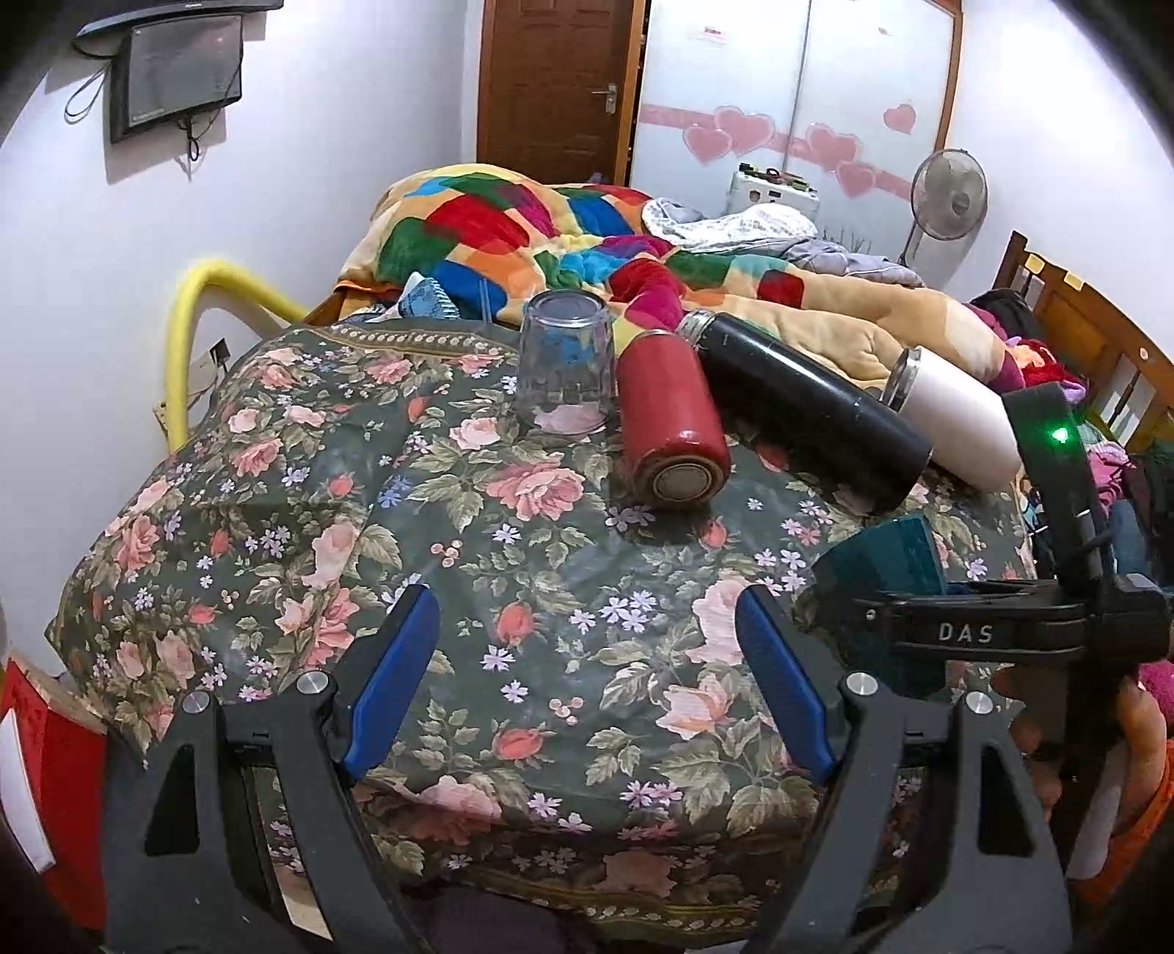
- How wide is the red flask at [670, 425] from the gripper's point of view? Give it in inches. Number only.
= 2.2
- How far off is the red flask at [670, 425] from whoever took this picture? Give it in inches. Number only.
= 9.3
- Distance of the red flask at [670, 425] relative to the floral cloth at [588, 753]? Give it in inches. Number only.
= 6.6
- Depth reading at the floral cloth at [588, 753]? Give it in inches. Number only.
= 6.9
